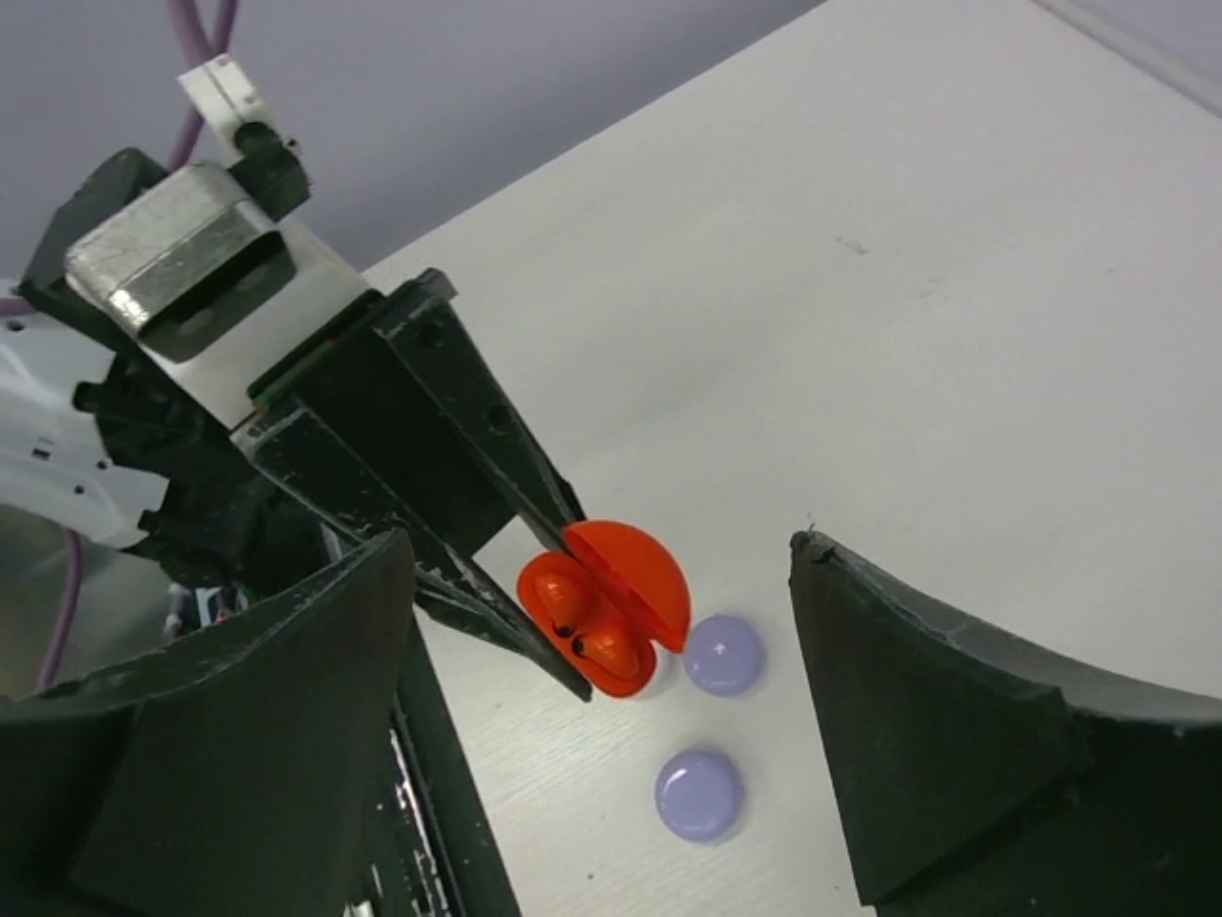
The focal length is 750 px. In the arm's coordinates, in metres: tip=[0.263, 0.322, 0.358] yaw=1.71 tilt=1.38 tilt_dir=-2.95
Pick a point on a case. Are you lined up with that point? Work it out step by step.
Case: at (608, 631)
Spot straight below the gripper: (658, 622)
Gap right in the image ≈ -0.015 m
Gap up in the image ≈ 0.000 m
Image right, in the arm's axes = (cos(yaw), sin(yaw)) = (cos(1.71), sin(1.71)) = (-0.139, 0.990)
Image up, in the arm's axes = (-sin(yaw), cos(yaw)) = (-0.990, -0.139)
Move = gap right × image right + gap up × image up = -0.015 × (-0.139, 0.990) + 0.000 × (-0.990, -0.139) = (0.002, -0.015) m
New position = tip + move = (0.263, 0.322) + (0.002, -0.015) = (0.265, 0.307) m
Length of the move = √(0.002² + (-0.015)²) = 0.015 m
Lined up (within 0.02 m)? 0.015 < 0.02, so yes
